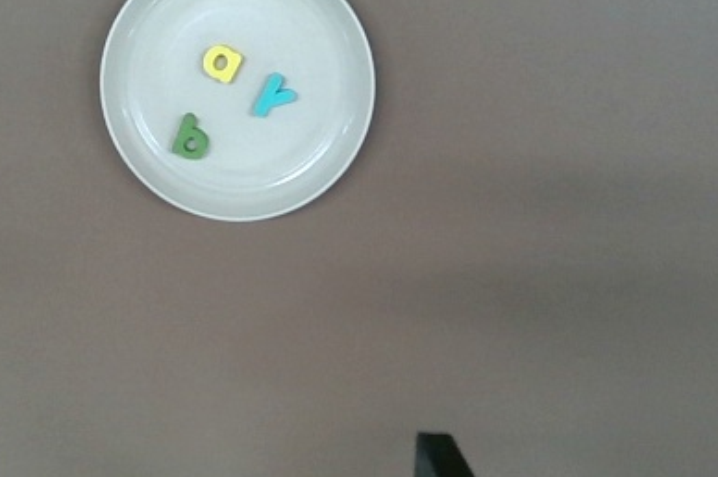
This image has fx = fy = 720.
**With depth held fixed, what translation aligns the gripper with the beige plate located at (311, 39), in m?**
0.054 m right, then 0.125 m up

**Project the fingertip-to-beige plate located at (311, 39) vector onto the approach axis: how long is it, in m?**
0.378 m

